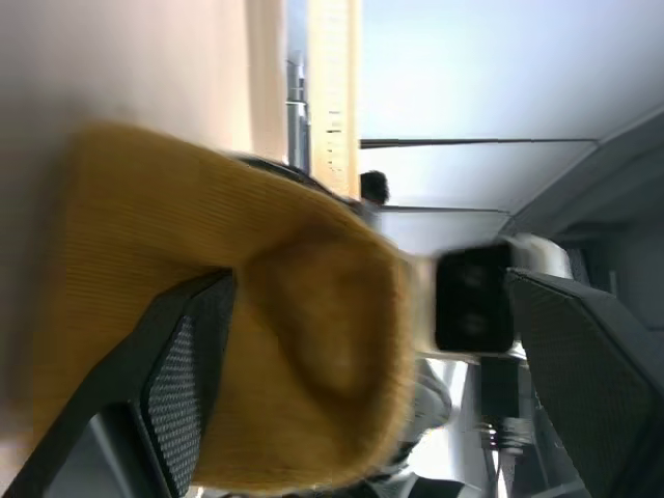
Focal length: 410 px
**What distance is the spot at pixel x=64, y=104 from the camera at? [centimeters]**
about 9.5 centimetres

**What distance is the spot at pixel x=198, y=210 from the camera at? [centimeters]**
about 8.8 centimetres

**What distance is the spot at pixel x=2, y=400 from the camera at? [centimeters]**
about 7.6 centimetres

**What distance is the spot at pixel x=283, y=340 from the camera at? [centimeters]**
about 10.0 centimetres

